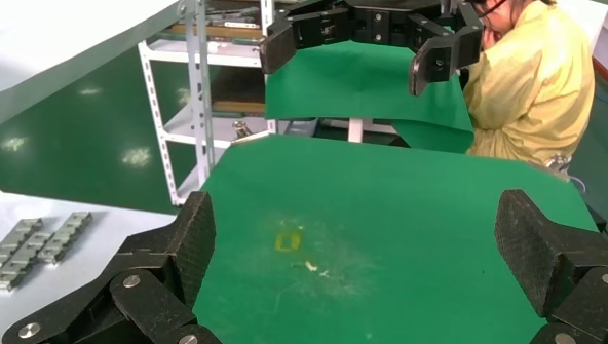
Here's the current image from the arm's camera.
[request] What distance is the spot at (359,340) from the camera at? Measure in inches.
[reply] 18.6 inches.
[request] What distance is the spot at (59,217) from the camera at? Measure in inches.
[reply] 30.2 inches.
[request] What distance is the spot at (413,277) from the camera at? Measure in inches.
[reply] 21.5 inches.
